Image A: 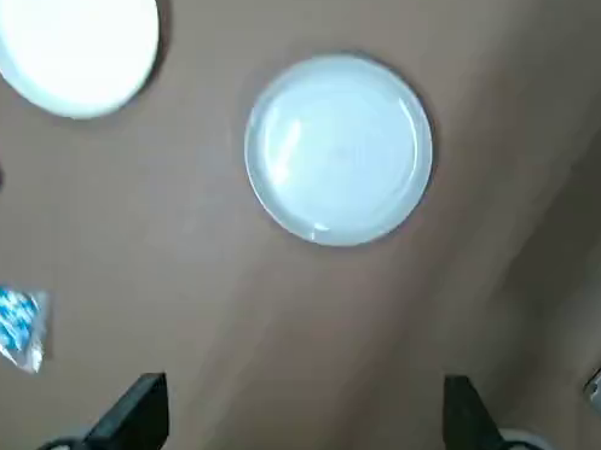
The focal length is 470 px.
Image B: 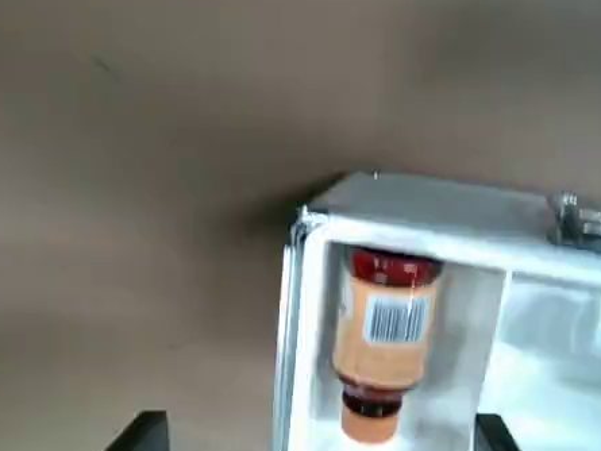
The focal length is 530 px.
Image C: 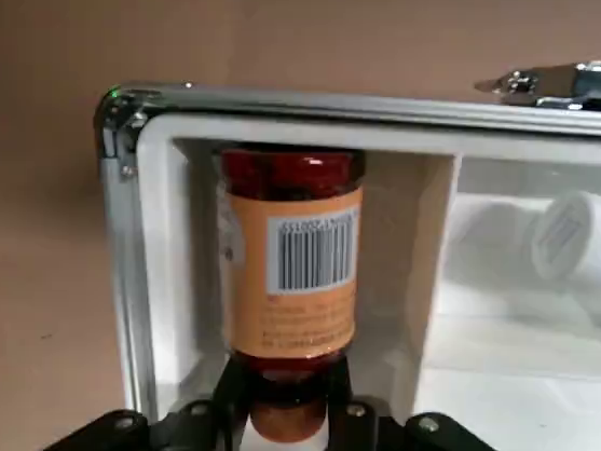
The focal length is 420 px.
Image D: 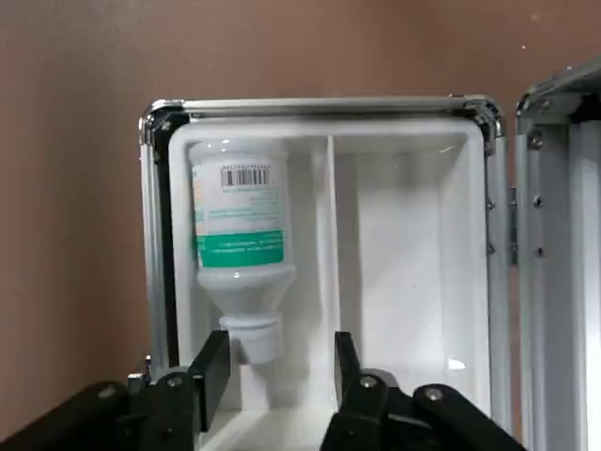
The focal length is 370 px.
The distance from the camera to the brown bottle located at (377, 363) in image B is 22.7 centimetres.
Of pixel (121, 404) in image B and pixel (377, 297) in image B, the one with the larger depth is pixel (121, 404) in image B.
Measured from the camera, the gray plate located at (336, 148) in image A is 47.2 centimetres away.
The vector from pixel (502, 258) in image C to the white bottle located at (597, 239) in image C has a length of 3.9 centimetres.
